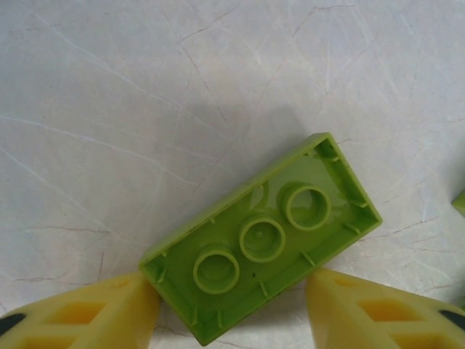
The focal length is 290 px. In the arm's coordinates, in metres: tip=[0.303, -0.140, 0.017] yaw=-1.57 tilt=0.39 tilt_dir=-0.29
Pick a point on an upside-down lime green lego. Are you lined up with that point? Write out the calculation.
Upside-down lime green lego: pixel (265, 236)
Where the gripper would land: (230, 283)
Gap right in the picture ≈ 0.010 m
Gap up in the picture ≈ 0.018 m
Picture right, in the arm's axes = (cos(yaw), sin(yaw)) = (cos(-1.57), sin(-1.57)) = (0.001, -1.000)
Picture up, in the arm's axes = (-sin(yaw), cos(yaw)) = (1.000, 0.001)
Move = gap right * picture right + gap up * picture up = 0.010 * (0.001, -1.000) + 0.018 * (1.000, 0.001) = (0.018, -0.010) m
Goal = tip + move = (0.303, -0.140) + (0.018, -0.010) = (0.321, -0.150) m
Distance to move = sqrt(0.018^2 + (-0.010)^2) = 0.021 m
Lined up (within 0.02 m)? 0.021 >= 0.02, so no
